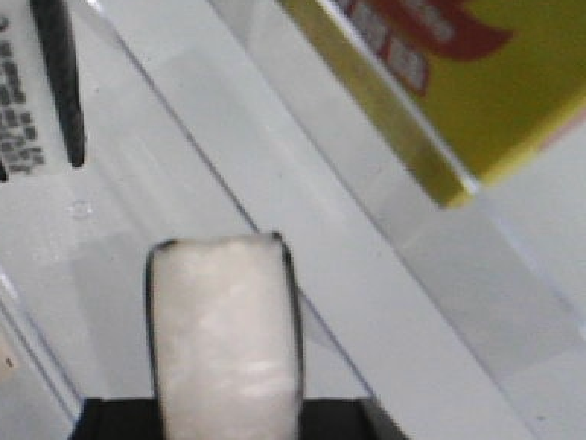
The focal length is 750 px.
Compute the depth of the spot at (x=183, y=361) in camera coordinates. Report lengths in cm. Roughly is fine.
~10 centimetres
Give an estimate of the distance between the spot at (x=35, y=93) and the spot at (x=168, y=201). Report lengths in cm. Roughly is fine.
~12 centimetres
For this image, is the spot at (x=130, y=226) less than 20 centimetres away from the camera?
No
